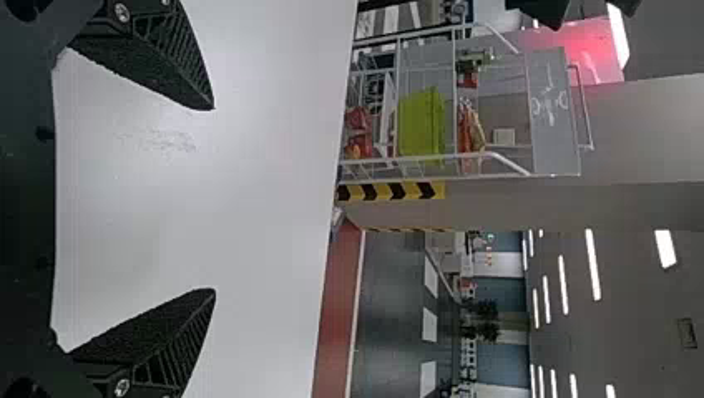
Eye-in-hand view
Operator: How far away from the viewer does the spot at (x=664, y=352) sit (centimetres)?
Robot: Estimated at 350.1 cm.
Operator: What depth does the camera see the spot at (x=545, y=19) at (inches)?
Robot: About 73.8 in from the camera.
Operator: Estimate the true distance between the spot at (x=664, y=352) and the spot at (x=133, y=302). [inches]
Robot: The distance is about 187.7 in.
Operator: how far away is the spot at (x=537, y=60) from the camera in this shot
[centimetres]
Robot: Somewhere near 186.9 cm.
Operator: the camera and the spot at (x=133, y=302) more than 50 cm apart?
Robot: no
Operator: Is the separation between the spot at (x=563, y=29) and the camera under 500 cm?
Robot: yes
